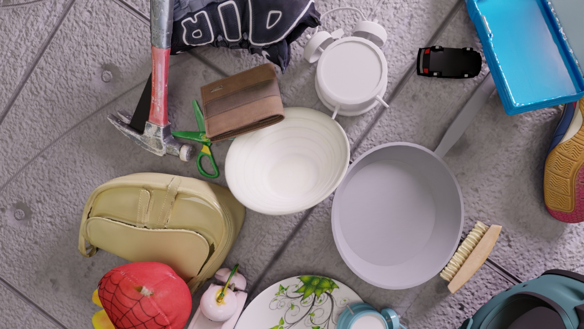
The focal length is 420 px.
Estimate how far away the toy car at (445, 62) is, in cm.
59.4
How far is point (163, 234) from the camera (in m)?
0.585
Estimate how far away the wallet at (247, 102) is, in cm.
61.8
